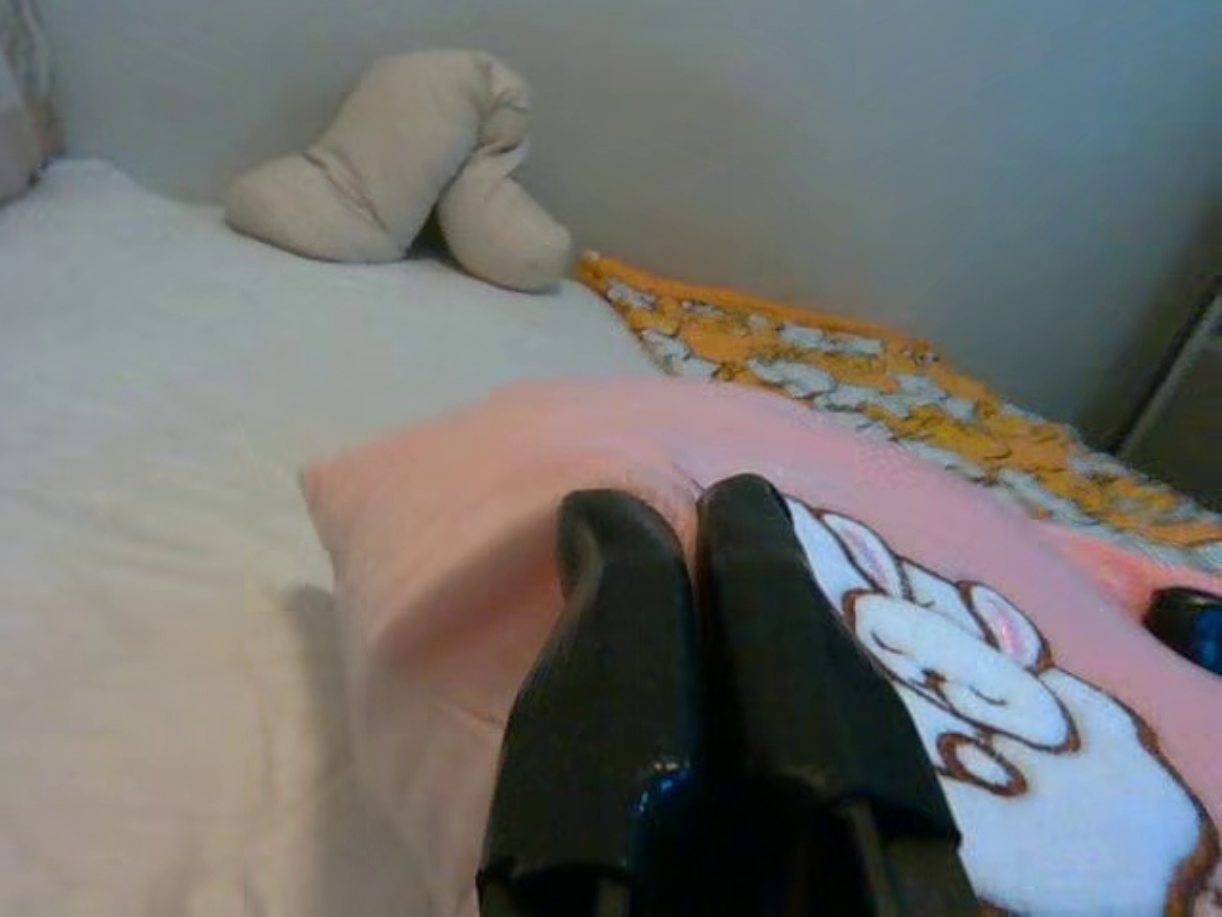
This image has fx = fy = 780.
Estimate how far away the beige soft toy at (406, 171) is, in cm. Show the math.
True span ≈ 28.4 cm
Opposite edges: (392, 261), (425, 52)
Span in the image = sqrt((425 - 392)^2 + (261 - 52)^2) = 212 px
Depth = focal length * true span / span in the image = 780 * 28.4 / 212 = 104.5 cm
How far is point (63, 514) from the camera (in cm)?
44.1
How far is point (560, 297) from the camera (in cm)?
117.1
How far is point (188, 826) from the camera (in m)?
0.307
